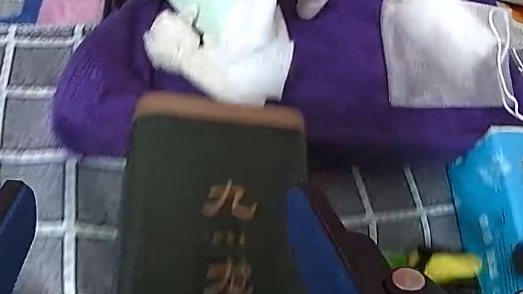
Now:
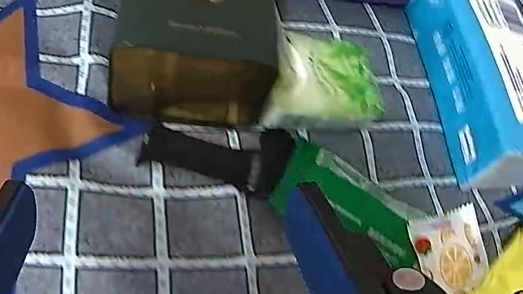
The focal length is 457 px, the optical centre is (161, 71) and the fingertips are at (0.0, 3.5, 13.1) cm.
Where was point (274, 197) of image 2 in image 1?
out of view
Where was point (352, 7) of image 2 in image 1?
[390, 178]
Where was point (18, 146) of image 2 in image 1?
out of view
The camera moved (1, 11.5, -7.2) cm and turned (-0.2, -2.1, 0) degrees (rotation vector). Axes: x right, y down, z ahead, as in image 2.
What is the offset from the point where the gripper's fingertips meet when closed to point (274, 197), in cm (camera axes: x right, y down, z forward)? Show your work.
Same point in image 1: out of view, so can't triangulate
Depth by eye ≈ 21.9 cm
Right of the camera ≈ 5.7 cm
Down from the camera ≈ 6.3 cm
From the fingertips = (right, down, depth) - fingertips = (5.7, 6.3, 21.9) - (0.0, 3.5, 13.1) = (5.7, 2.8, 8.8) cm
Between the fingers? no
